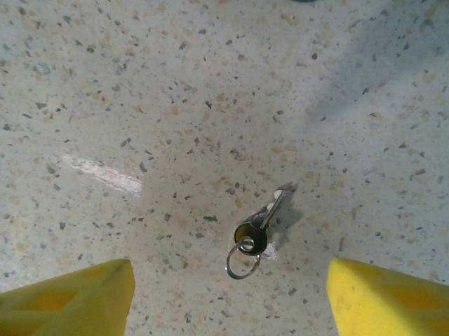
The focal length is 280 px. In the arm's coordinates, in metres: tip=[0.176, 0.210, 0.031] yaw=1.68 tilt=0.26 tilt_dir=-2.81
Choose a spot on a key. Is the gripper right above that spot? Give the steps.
Key: pixel (265, 222)
Going straight down, the gripper lands at: (232, 245)
Offset right in the image: about 0.013 m
Offset up in the image: about 0.010 m
Image right, in the arm's axes = (cos(yaw), sin(yaw)) = (cos(1.68), sin(1.68)) = (-0.109, 0.994)
Image up, in the arm's axes = (-sin(yaw), cos(yaw)) = (-0.994, -0.109)
Move = offset right * image right + offset up * image up = 0.013 * (-0.109, 0.994) + 0.010 * (-0.994, -0.109) = (-0.011, 0.012) m
Goal = tip + move = (0.176, 0.210) + (-0.011, 0.012) = (0.165, 0.222) m
Distance to move = sqrt((-0.011)^2 + 0.012^2) = 0.016 m
Lined up (within 0.02 m)? 0.016 < 0.02, so yes
